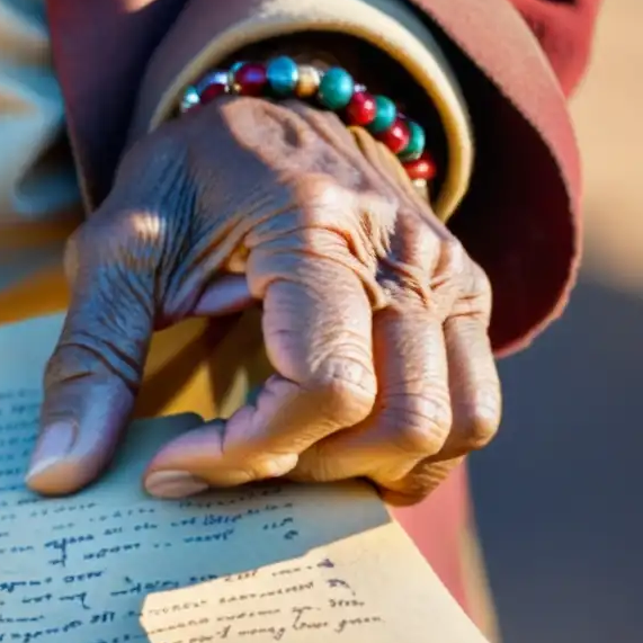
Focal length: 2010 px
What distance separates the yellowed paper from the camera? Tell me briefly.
I'd estimate 45.2 centimeters.
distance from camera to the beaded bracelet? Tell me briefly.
The beaded bracelet sits about 49.9 centimeters away.
